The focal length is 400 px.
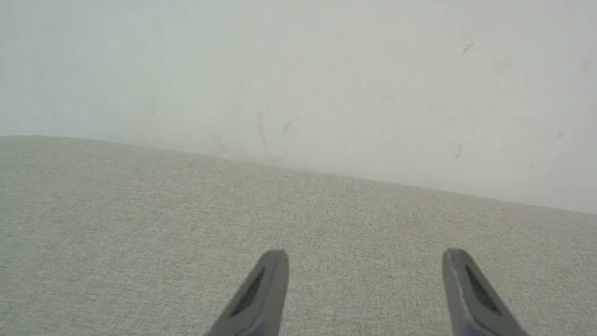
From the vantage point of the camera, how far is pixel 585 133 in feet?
1.56

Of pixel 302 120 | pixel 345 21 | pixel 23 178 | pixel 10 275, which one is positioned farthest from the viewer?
pixel 302 120

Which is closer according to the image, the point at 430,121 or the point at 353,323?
the point at 353,323

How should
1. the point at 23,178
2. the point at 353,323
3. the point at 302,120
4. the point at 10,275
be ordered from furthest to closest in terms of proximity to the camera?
1. the point at 302,120
2. the point at 23,178
3. the point at 10,275
4. the point at 353,323

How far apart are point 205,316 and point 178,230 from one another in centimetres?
8.8

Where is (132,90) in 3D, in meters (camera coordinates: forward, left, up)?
(0.562, 0.206, 0.097)

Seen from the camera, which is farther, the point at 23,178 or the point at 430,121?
the point at 430,121

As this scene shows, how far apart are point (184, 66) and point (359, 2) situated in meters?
0.23

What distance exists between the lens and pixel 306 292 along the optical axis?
24.4 centimetres

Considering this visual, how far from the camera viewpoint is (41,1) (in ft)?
1.71

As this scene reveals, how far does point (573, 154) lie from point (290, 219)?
0.42 metres

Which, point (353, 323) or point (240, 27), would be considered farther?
point (240, 27)

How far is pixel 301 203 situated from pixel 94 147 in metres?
0.22

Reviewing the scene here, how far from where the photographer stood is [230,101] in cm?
54.5

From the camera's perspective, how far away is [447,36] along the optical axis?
1.481 feet

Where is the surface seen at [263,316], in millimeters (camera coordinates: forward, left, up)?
(82, 7, -30)

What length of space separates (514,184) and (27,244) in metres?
0.54

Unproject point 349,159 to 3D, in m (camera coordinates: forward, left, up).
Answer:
(0.555, -0.070, 0.011)

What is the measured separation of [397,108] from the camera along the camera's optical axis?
50.7 centimetres

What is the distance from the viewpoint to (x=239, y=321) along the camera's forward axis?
0.08m

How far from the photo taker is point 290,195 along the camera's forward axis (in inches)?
13.80

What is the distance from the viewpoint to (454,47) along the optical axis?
45.7 cm

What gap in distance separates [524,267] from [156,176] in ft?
1.03
